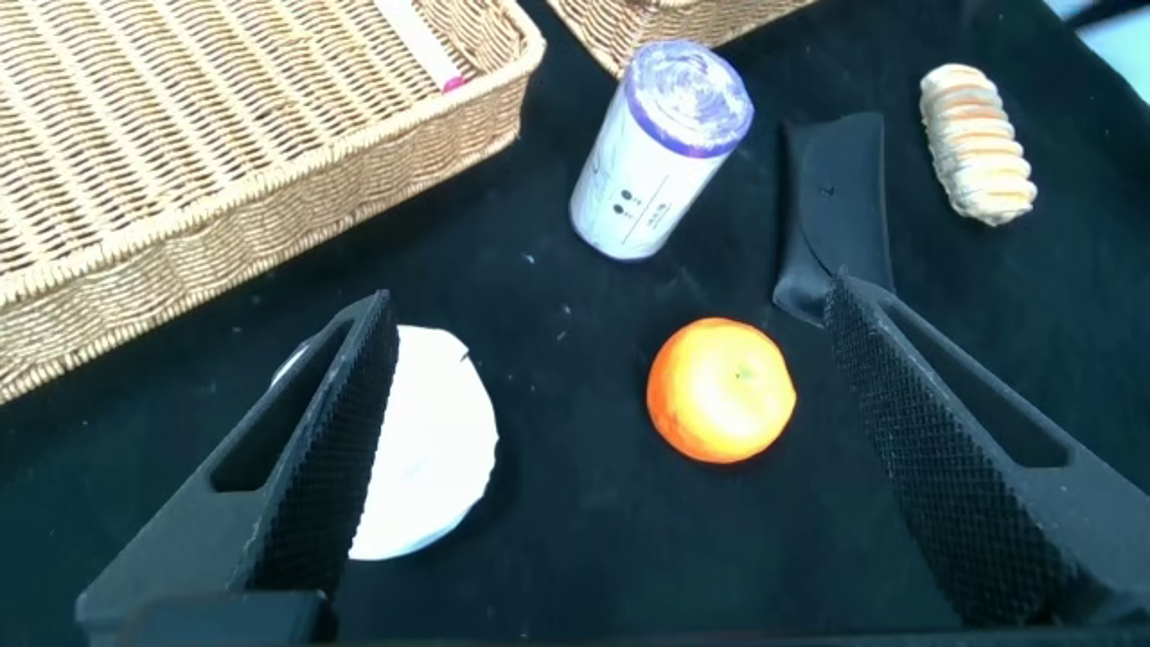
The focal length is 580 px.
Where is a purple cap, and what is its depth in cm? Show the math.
Position in the image: (689, 101)
Endpoints: (633, 59), (743, 138)
Span in pixels = √((743 − 633)² + (138 − 59)²) = 135 px
Real span ≈ 6.2 cm
Depth = focal length × real span / span in pixels = 580 × 6.2 / 135 = 26.6 cm
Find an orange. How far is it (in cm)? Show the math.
Position in the image: (721, 389)
Endpoints: (669, 340), (772, 443)
Span in pixels = √((772 − 669)² + (443 − 340)²) = 146 px
Real span ≈ 7.2 cm
Depth = focal length × real span / span in pixels = 580 × 7.2 / 146 = 28.6 cm
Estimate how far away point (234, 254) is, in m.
0.27
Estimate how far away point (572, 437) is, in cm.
30.2
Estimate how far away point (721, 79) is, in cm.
27.4
